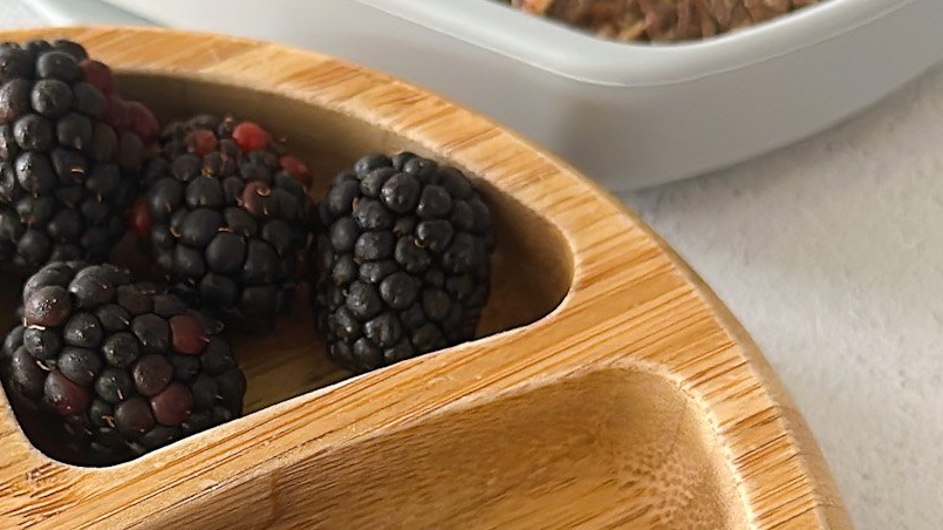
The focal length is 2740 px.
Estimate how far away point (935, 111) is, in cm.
35.2
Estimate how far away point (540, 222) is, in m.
0.303
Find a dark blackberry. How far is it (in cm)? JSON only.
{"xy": [116, 361], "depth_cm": 28.7}
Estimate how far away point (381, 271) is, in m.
0.295
